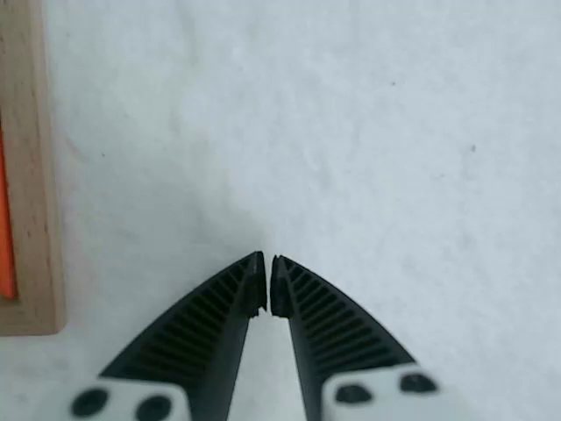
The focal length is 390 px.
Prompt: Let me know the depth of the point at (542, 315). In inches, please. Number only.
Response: 5.5

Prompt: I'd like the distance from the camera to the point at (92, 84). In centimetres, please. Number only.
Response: 11.4

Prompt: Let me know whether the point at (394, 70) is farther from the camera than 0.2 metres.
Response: nope

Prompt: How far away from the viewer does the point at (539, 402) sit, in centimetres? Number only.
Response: 14.5

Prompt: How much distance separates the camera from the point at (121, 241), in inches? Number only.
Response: 4.8

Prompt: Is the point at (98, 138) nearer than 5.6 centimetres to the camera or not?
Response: nope

